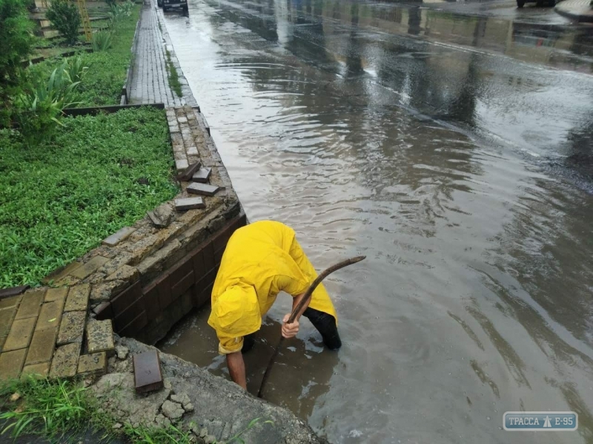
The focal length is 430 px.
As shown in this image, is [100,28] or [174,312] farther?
[100,28]

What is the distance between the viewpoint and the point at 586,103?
7.79m

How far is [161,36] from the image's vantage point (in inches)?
663

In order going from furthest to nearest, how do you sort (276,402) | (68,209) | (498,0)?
(498,0) → (68,209) → (276,402)

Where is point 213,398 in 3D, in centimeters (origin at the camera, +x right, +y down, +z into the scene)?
(-46, 97, 239)

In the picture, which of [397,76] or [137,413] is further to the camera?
[397,76]

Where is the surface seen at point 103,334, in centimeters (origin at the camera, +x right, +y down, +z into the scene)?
(-120, 70, 269)

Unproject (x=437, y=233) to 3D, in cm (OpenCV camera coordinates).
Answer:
(151, 12, 464)

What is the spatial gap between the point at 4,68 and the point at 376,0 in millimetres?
25600

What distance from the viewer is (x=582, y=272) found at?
155 inches

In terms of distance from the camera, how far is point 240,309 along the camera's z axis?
253cm

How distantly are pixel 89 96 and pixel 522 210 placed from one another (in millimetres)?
7257

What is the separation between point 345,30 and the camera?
16750 mm

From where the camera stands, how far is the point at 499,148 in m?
6.34

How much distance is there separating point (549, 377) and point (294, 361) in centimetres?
184

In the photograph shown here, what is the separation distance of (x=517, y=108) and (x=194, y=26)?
16.4 metres

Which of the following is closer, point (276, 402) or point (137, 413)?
point (137, 413)

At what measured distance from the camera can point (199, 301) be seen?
383 centimetres

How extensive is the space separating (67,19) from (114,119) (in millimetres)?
10084

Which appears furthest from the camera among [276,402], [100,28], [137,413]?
[100,28]

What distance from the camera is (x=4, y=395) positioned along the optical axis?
2297 mm

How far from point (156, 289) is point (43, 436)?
4.28 feet

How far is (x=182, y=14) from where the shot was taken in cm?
2472
